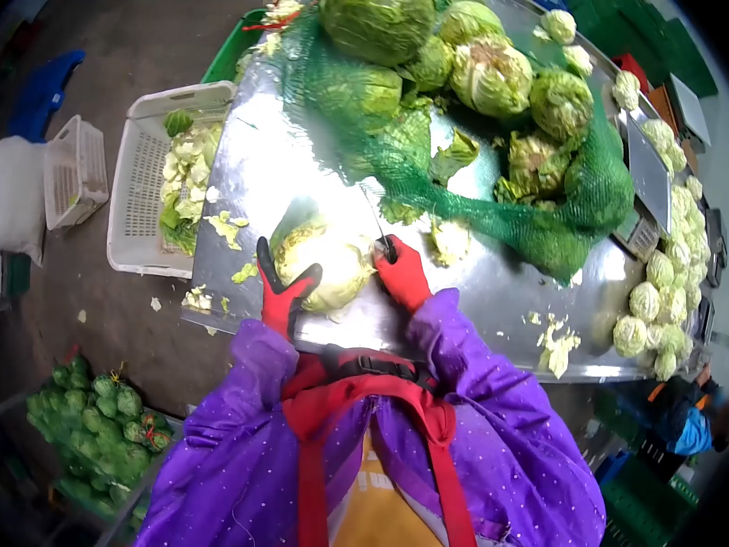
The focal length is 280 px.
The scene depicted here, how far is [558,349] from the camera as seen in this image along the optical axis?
54.6 centimetres

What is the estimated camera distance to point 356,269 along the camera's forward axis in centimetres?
39.3

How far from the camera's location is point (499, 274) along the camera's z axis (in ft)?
1.71

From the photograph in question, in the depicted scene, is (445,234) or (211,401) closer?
(211,401)

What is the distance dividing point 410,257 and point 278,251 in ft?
0.67

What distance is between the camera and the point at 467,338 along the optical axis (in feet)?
1.20

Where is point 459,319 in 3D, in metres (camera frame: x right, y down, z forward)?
(0.141, 0.067, 0.396)

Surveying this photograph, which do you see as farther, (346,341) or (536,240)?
(346,341)

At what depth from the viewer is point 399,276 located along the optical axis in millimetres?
428

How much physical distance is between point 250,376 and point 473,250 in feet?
1.43

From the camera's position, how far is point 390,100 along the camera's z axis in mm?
370

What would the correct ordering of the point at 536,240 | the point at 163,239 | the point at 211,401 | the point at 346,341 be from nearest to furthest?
the point at 211,401 < the point at 536,240 < the point at 346,341 < the point at 163,239

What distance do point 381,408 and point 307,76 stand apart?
45.4cm

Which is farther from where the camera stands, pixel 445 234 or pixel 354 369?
pixel 445 234

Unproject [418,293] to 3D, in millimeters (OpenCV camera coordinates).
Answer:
(84, 31, 430)

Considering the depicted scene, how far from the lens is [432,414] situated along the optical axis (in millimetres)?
263

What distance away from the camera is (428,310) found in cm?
38.7

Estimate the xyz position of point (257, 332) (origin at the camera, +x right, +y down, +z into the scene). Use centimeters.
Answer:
(-13.7, 7.6, 33.7)

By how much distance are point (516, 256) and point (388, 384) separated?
1.390 feet

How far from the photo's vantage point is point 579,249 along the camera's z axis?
0.38m

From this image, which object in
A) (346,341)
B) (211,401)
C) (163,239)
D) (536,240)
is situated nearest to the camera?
(211,401)

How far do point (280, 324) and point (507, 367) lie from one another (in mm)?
318

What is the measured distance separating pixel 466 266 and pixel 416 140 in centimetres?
25.3
